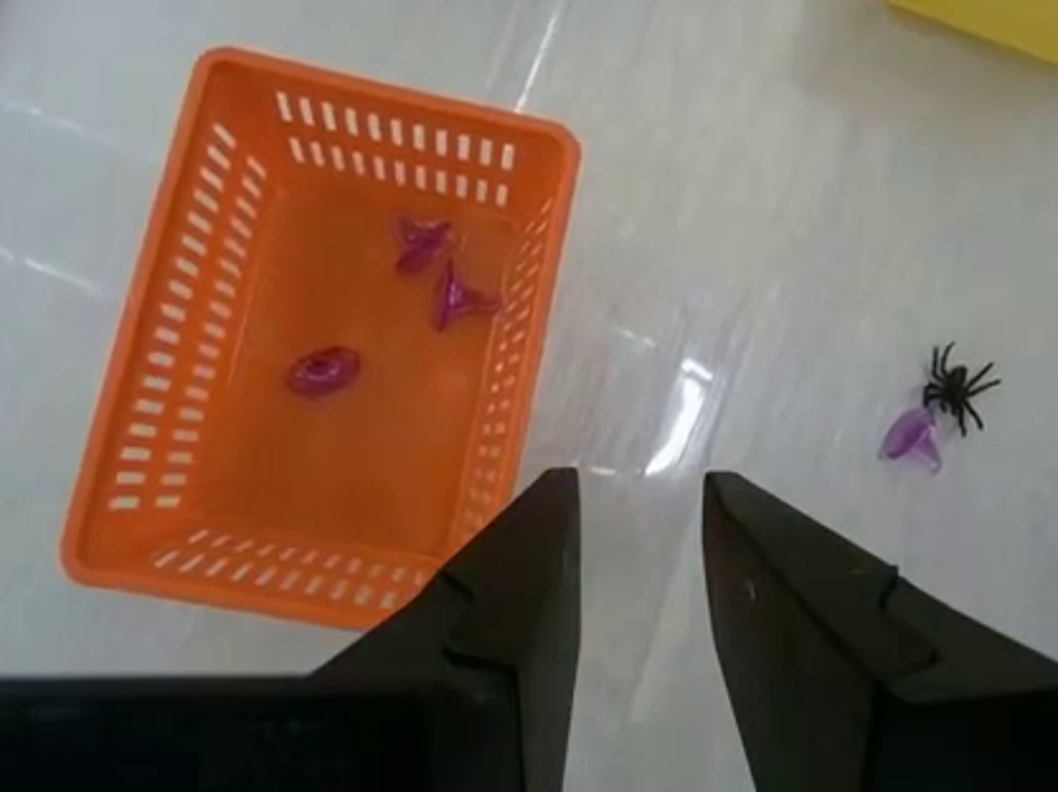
> Which direction, right or left, gets the orange basket at <272, 503> over to the black spider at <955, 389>?
Right
> Looking at the gripper camera image, is the orange basket at <272, 503> narrower than 20 cm? True or false?
True
